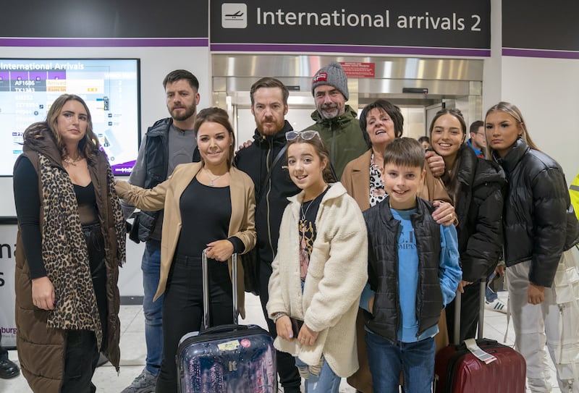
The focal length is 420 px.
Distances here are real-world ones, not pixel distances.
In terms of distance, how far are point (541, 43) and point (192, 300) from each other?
5.04m

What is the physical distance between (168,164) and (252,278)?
892 mm

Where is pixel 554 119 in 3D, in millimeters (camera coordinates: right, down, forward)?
(3144, -909, 4973)

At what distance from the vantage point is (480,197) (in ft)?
6.67

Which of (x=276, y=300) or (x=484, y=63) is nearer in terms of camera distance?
(x=276, y=300)

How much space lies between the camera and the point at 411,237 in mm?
1778

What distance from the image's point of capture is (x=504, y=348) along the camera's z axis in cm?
191

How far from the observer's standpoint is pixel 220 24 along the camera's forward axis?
4648mm

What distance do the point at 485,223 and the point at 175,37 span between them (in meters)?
3.72

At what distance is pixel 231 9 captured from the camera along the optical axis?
4.63m

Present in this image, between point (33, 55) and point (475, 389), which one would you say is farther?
point (33, 55)

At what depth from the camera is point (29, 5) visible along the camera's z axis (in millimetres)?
4359

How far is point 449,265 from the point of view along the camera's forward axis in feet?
5.91

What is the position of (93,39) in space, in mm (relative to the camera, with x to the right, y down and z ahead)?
(-2074, -1658, 4430)

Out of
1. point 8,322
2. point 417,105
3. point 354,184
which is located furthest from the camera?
point 417,105

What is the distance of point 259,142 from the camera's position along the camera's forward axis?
228 cm

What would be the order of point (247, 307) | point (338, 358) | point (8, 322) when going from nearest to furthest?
point (338, 358), point (8, 322), point (247, 307)

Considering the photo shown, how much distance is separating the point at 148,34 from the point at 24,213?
3.19 meters

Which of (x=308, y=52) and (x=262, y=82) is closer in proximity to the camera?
(x=262, y=82)

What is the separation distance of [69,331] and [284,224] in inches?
43.9

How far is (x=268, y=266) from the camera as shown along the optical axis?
212 cm

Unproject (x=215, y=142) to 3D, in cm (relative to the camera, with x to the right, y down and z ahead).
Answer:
(-35, -26, 200)

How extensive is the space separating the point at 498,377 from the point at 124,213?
7.20 ft
